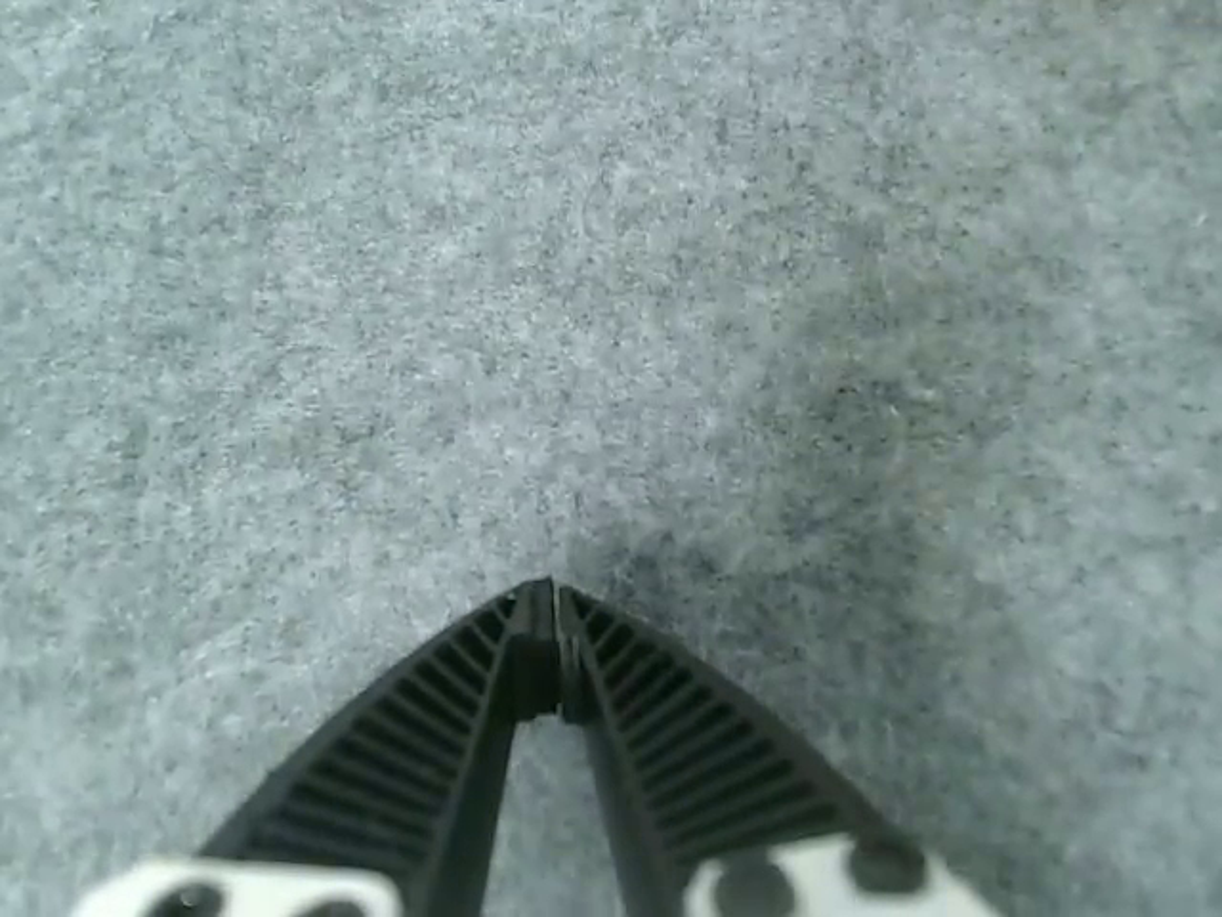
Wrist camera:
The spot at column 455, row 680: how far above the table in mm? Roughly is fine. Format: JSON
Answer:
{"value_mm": 51}
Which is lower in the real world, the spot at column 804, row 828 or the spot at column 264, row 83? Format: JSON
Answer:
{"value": "spot at column 264, row 83"}
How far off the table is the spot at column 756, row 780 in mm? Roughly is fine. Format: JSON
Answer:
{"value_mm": 68}
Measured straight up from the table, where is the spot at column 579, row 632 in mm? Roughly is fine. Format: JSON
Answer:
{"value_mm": 40}
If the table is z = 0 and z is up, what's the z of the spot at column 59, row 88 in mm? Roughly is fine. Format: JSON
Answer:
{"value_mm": 0}
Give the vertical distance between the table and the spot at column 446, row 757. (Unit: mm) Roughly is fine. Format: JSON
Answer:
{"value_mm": 62}
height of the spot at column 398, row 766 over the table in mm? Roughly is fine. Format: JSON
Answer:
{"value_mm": 64}
